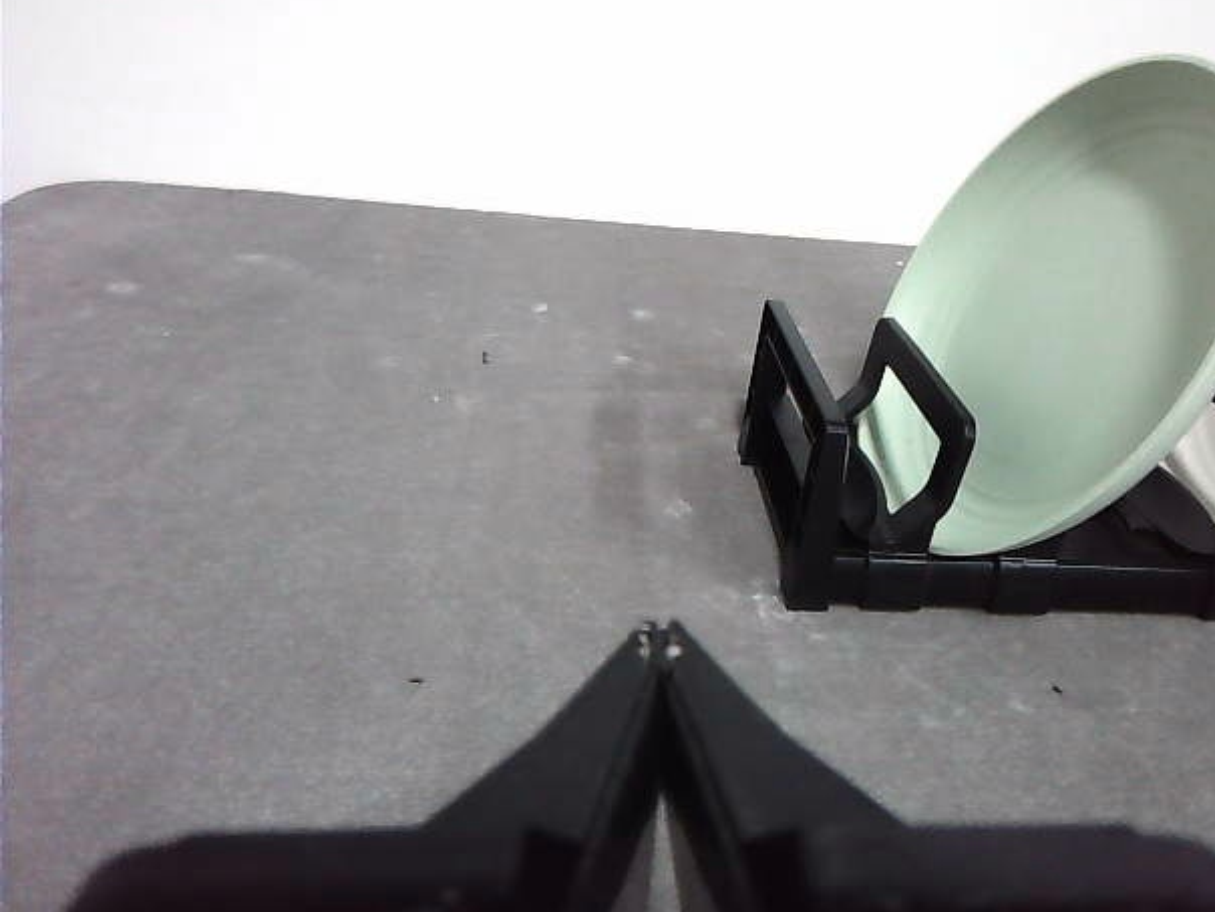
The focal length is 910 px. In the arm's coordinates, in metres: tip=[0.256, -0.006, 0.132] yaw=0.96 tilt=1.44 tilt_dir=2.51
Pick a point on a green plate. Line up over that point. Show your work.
Green plate: pixel (1079, 307)
Going straight down, the gripper lands: below the picture
Offset right in the picture ≈ 0.167 m
Offset up in the picture ≈ 0.240 m
Picture right, in the arm's axes = (cos(yaw), sin(yaw)) = (cos(0.96), sin(0.96)) = (0.574, 0.819)
Picture up, in the arm's axes = (-sin(yaw), cos(yaw)) = (-0.819, 0.574)
Move = offset right × picture right + offset up × picture up = 0.167 × (0.574, 0.819) + 0.240 × (-0.819, 0.574) = (-0.101, 0.275) m
Target = tip + move = (0.256, -0.006) + (-0.101, 0.275) = (0.155, 0.269) m
Distance to move = √((-0.101)² + 0.275²) = 0.293 m
Lined up before moving (within 0.02 m)? 0.293 ≥ 0.02, so no
